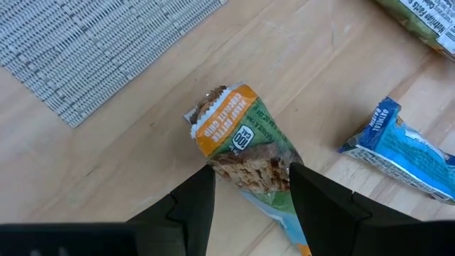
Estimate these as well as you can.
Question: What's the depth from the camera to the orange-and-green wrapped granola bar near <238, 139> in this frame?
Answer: approx. 0.100 m

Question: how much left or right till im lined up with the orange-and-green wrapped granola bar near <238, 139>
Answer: 0.006 m to the left

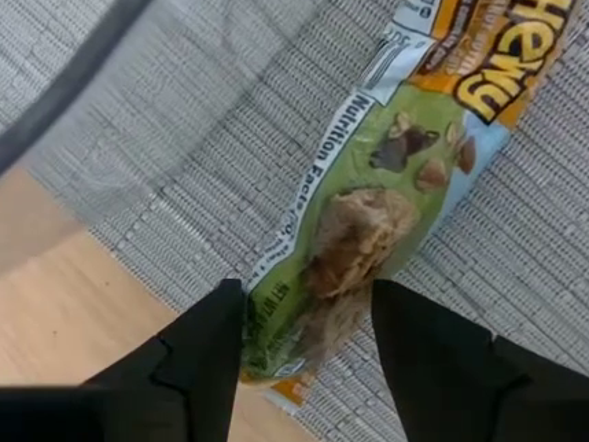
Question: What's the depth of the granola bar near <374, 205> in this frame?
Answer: approx. 0.092 m

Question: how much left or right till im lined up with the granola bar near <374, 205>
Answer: 0.012 m to the right

